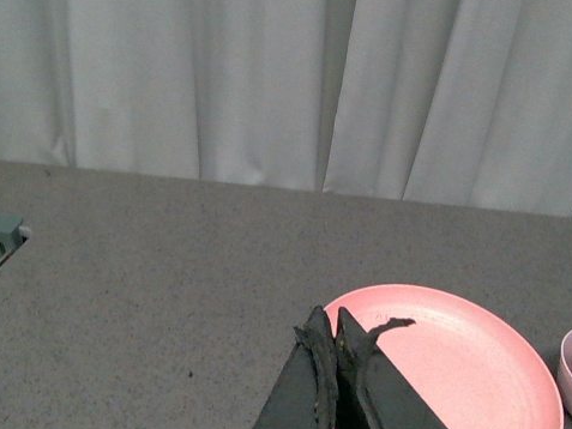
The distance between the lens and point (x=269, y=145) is 73.0 cm.
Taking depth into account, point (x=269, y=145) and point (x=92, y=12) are 30.3 cm apart.
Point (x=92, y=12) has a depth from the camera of 65.5 cm.
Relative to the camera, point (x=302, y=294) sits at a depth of 54.4 cm.
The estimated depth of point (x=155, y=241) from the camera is 61.6 cm.
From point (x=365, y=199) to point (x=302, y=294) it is 25.2 cm.
